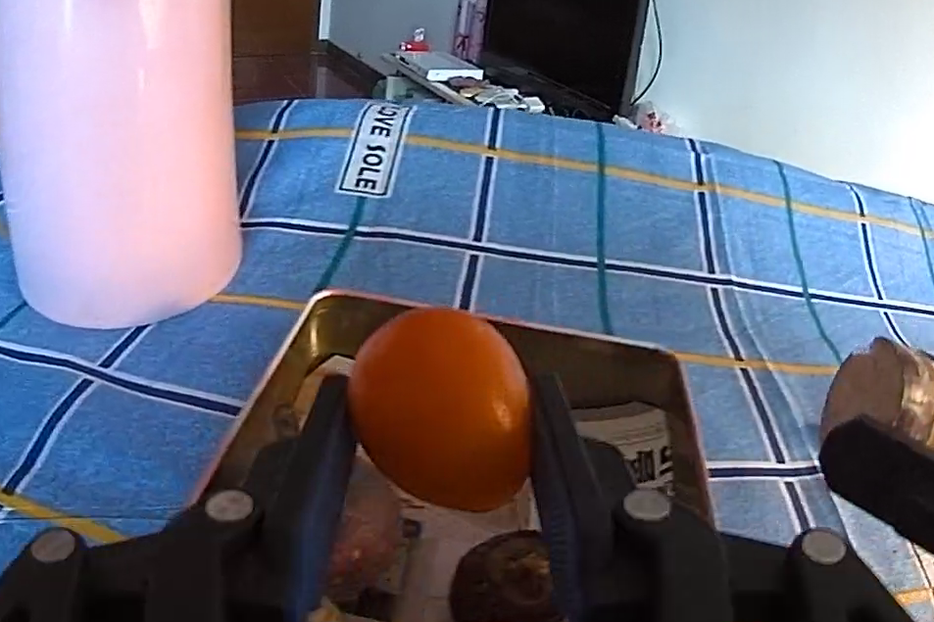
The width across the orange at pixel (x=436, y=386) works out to 0.033 m.
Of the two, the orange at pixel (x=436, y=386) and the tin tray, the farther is the tin tray.
